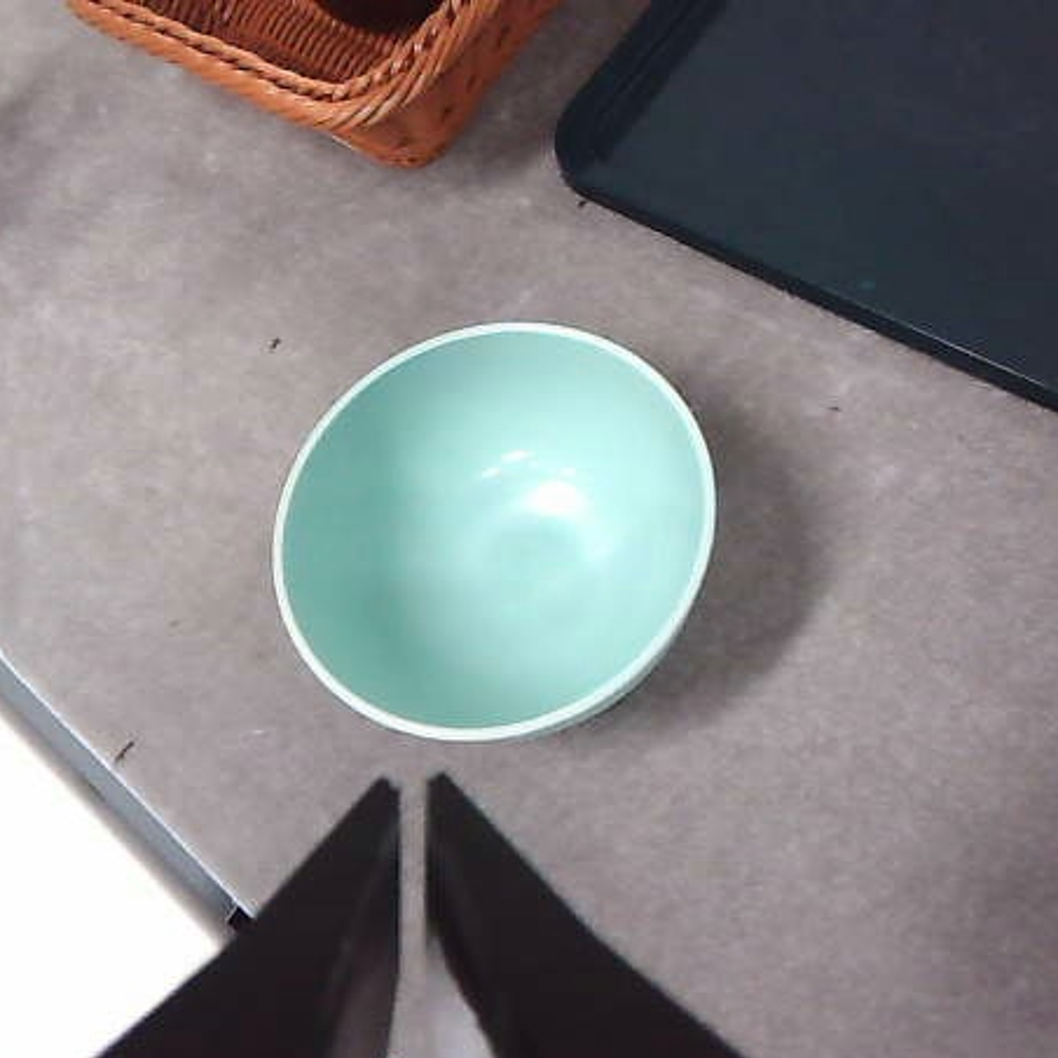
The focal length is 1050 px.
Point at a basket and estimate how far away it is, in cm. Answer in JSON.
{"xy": [396, 94], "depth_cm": 34.0}
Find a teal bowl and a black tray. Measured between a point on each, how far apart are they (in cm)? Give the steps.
Teal bowl: at (495, 525), depth: about 33.6 cm
Black tray: at (911, 162), depth: about 33.3 cm
Offset in the image plane: about 17.3 cm
Depth offset = 33.6 - 33.3 = 0.3 cm
Total distance = sqrt(offset in the image plane^2 + depth offset^2) = sqrt(17.3^2 + 0.3^2) = 17.3 cm
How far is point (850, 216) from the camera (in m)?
0.33
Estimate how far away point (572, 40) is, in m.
0.40
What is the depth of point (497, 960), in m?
0.08
